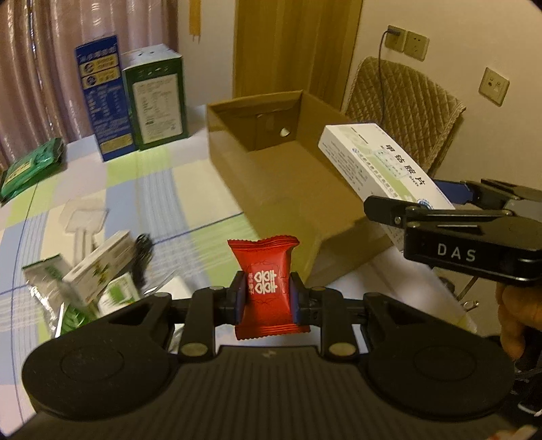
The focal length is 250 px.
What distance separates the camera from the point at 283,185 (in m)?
0.464

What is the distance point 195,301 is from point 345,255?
22.5 centimetres

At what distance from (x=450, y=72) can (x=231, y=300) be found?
84.7cm

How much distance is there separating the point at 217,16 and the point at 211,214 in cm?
69.5

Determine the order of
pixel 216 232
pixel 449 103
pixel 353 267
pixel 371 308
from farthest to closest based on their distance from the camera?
pixel 449 103 → pixel 216 232 → pixel 353 267 → pixel 371 308

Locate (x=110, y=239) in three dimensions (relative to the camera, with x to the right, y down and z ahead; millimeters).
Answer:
(-222, 32, 304)

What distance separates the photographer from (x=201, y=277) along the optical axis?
32.7cm

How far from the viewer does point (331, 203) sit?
0.445m

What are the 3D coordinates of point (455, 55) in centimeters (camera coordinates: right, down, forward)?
(55.6, -47.9, 47.6)

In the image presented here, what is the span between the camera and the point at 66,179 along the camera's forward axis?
436 mm

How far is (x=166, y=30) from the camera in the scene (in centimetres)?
100.7

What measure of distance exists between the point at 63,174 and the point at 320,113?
23.60 inches

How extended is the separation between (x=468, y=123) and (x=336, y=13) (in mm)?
577

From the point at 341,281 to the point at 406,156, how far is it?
0.202 m

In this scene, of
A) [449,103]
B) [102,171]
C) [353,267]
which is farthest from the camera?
[449,103]

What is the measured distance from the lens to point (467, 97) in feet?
1.676

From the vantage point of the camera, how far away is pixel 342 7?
0.638 meters

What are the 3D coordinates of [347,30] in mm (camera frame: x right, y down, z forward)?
(290, -693, 719)

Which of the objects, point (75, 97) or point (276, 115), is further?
point (75, 97)

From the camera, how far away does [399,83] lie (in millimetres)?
662

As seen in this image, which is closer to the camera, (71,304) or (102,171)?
(71,304)

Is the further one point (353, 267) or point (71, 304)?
point (353, 267)

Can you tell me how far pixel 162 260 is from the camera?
0.339 metres
